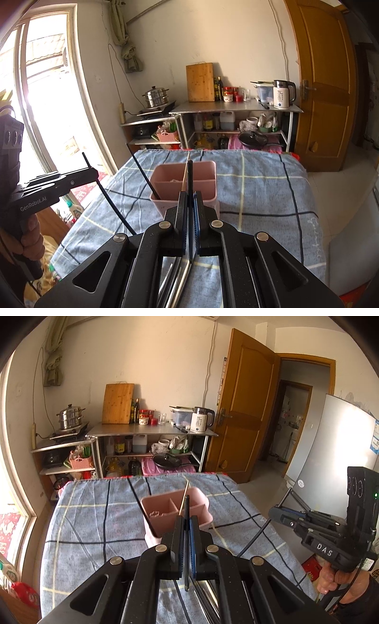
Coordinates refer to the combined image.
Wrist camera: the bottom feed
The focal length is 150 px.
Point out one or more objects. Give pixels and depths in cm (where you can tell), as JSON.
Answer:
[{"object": "plaid cloth", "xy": [99, 529], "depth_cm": 35.7}, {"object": "fridge", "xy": [331, 448]}, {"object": "wooden chopstick", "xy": [184, 497]}, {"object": "wooden door", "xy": [243, 406], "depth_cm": 135.5}, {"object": "pink divided utensil holder", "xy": [175, 512]}, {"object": "metal shelf", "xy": [151, 432], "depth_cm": 115.3}]

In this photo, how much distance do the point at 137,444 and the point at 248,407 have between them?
1307 millimetres

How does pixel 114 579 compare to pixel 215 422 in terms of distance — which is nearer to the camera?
pixel 114 579

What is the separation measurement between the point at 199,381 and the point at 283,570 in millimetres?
1795

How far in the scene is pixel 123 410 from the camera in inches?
49.46

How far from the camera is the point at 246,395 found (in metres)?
1.284

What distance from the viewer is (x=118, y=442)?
4.516ft

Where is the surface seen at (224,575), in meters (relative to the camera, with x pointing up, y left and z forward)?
(-0.046, -0.018, 0.059)

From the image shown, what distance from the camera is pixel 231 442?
1.582 metres

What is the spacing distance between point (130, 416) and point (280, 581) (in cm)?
161.1

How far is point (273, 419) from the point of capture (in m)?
2.594

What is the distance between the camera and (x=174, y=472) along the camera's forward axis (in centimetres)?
144.3

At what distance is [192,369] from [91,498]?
1619 millimetres

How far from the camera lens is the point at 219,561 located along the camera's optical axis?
0.226 ft

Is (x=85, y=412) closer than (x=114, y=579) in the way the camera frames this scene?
No

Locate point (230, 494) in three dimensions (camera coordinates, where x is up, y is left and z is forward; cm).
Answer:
(-5.4, -18.0, 60.0)

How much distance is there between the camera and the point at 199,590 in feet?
0.886

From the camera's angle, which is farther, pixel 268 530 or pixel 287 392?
pixel 287 392
